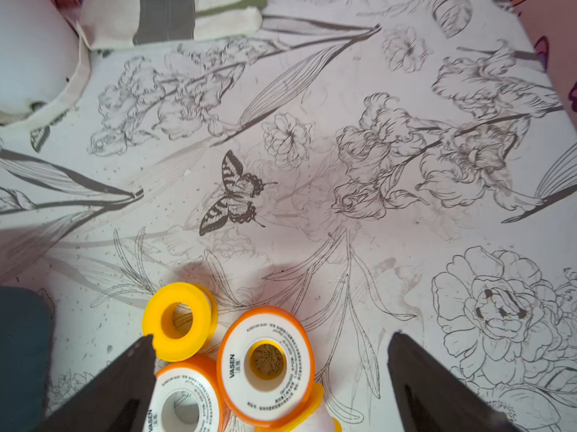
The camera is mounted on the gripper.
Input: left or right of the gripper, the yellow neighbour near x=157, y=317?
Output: left
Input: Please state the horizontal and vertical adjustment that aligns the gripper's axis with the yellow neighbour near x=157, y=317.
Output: 9.9 centimetres left; 7.9 centimetres down
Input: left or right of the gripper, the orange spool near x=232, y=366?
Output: left
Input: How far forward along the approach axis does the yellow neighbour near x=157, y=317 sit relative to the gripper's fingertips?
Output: 8.3 centimetres
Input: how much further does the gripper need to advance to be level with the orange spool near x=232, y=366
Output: 4.7 centimetres
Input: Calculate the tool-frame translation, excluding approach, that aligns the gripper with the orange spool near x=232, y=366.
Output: 3.0 centimetres left; 8.3 centimetres down
